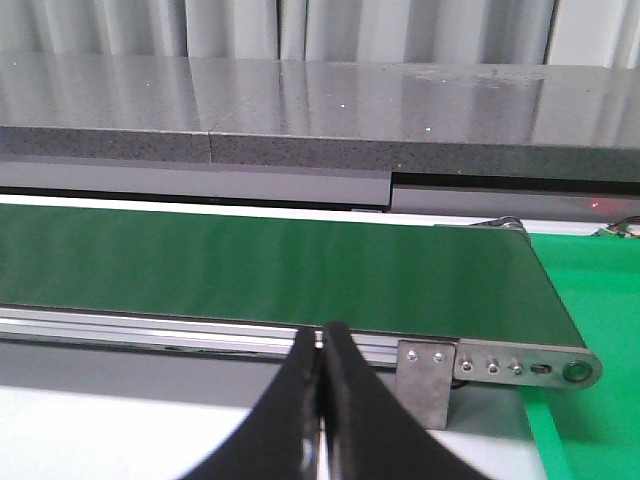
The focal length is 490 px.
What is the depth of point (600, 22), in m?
1.059
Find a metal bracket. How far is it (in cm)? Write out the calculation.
Pixel: (425, 362)
Opposite edges: (396, 382), (450, 386)
Apparent span = √((450 − 396)² + (386 − 382)²) = 54 px
Real span ≈ 3.3 cm
Depth = focal length × real span ÷ apparent span = 490 × 3.3 ÷ 54 = 29.9 cm
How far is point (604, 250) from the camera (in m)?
0.483
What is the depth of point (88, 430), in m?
0.324
